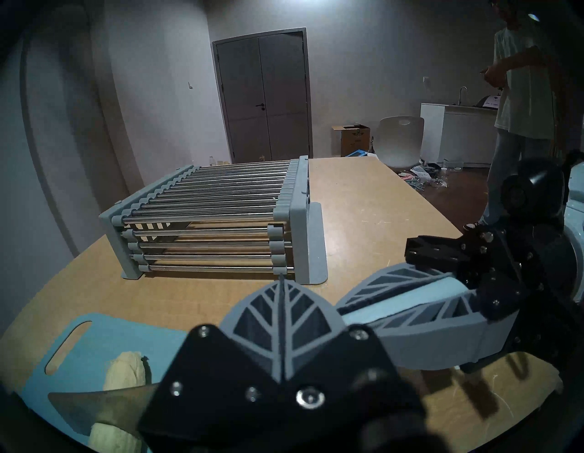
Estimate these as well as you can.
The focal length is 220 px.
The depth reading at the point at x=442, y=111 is 2.7 m.
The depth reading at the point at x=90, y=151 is 1.3 m.
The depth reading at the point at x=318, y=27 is 3.0 m.
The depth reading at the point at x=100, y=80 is 1.3 m.
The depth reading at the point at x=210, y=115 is 3.4 m.
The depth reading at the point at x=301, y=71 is 3.4 m.
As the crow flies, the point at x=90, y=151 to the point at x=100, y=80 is 0.5 m.
